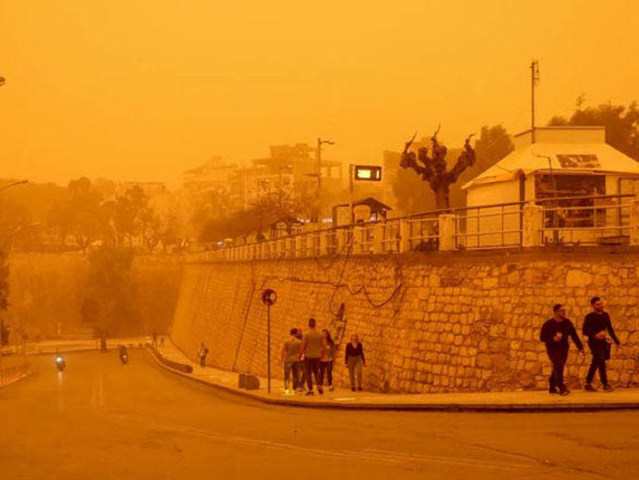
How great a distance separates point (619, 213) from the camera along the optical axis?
848 inches

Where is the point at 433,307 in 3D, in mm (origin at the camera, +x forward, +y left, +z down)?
(20221, -2558, 1519)

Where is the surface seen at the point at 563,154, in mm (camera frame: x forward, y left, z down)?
(24845, -6718, -2348)

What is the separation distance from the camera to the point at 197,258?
245 feet

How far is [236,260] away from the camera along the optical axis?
48316 mm

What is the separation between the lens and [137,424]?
1590 cm

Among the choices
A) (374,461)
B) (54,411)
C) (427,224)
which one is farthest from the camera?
(427,224)

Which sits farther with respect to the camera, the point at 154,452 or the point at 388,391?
the point at 388,391

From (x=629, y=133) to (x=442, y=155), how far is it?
27470mm

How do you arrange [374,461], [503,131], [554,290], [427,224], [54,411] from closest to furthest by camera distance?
[374,461] → [554,290] → [54,411] → [427,224] → [503,131]

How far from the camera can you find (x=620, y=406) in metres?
13.6

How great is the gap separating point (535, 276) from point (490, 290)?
3.96 feet

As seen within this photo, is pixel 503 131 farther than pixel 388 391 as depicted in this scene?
Yes

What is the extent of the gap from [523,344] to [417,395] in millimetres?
2403

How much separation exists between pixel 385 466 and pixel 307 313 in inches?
782

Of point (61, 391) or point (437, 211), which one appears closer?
point (437, 211)

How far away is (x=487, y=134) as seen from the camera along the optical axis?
71.4 meters

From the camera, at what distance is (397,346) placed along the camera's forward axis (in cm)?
2151

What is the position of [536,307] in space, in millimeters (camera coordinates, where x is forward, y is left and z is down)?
(17430, -4201, 1304)

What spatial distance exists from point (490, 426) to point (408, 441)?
1.44m

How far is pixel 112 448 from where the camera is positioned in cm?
1261

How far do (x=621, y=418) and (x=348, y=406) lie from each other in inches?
235

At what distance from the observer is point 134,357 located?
230 feet
